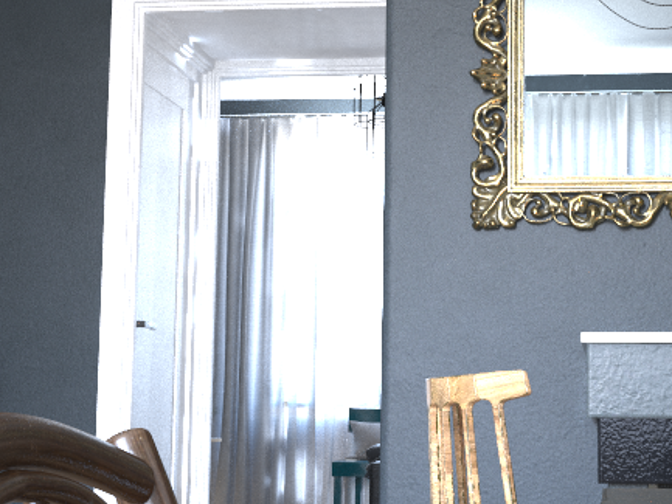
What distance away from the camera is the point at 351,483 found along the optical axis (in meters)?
9.08

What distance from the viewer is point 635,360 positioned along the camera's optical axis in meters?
2.71

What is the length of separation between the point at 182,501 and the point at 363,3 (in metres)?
2.12

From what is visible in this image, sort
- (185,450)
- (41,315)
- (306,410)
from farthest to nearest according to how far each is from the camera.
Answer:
(306,410) → (185,450) → (41,315)

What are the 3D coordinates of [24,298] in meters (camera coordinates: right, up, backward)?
(-1.06, -0.16, -4.83)

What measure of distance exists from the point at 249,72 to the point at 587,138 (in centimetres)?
262

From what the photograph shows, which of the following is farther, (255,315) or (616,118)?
(255,315)

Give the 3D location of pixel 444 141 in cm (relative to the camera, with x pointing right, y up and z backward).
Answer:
(27, 28, -345)

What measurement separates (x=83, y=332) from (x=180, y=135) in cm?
109

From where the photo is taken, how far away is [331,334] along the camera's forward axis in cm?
920

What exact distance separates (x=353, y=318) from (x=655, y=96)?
5.96 metres

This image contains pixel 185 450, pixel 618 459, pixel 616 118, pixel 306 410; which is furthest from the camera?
pixel 306 410

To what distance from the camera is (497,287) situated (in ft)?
11.1

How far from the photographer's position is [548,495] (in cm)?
330

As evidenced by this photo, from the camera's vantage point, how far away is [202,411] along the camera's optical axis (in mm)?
5614

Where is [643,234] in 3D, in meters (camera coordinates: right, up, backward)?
(0.75, 0.04, -3.32)

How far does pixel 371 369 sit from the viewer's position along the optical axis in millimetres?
9128

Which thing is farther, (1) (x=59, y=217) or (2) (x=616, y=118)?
(1) (x=59, y=217)

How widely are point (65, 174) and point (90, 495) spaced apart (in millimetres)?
4292

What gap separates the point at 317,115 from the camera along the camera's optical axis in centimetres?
942

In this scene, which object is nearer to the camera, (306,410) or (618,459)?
(618,459)

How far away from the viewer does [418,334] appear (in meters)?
3.41

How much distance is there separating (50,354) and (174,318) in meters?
0.76
